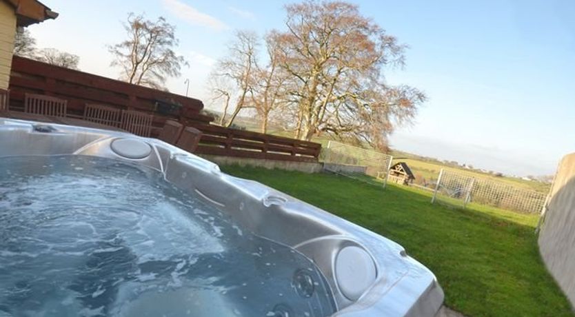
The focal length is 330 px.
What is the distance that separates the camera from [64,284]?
142 centimetres

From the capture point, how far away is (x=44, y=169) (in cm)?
284

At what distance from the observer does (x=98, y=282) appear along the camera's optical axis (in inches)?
58.7

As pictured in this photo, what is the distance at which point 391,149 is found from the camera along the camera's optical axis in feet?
42.5

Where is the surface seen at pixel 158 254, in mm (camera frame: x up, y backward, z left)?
(-535, -1853, 719)

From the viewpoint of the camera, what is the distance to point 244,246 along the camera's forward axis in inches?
85.7

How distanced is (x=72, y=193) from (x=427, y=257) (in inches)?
123

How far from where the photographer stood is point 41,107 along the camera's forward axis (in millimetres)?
4465

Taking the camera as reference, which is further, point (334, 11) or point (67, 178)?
point (334, 11)

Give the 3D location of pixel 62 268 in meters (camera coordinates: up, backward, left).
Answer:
(-0.51, -1.53, 1.04)

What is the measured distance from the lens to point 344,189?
22.4 ft

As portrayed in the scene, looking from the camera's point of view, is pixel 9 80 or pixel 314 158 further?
pixel 314 158

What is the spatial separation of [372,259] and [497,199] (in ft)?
27.4

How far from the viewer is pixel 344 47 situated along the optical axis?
39.7 feet

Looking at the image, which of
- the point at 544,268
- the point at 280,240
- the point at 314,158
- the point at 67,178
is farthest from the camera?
the point at 314,158

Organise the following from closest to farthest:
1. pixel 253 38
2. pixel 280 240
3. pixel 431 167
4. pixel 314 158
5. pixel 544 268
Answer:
pixel 280 240 → pixel 544 268 → pixel 314 158 → pixel 253 38 → pixel 431 167

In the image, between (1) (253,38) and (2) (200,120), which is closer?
(2) (200,120)

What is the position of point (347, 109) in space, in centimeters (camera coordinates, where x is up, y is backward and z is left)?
(187, -1281, -232)

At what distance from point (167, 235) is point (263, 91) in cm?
1224

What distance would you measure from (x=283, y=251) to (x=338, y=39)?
1136 centimetres

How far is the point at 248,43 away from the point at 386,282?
15.4 m

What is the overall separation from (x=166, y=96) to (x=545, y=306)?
5.69m

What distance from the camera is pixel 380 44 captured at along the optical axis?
12.2m
